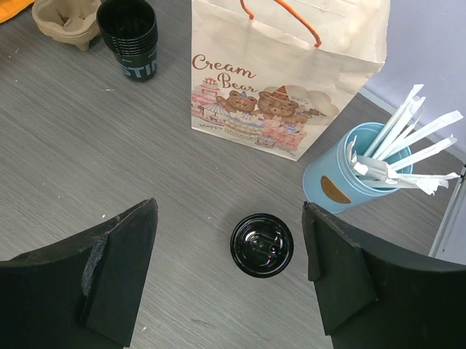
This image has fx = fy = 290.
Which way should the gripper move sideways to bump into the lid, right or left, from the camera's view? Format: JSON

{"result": "right"}

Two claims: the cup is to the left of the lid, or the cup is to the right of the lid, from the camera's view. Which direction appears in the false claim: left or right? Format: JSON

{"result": "left"}

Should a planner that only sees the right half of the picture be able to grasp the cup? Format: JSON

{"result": "yes"}

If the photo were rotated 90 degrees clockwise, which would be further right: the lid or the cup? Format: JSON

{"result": "the cup"}

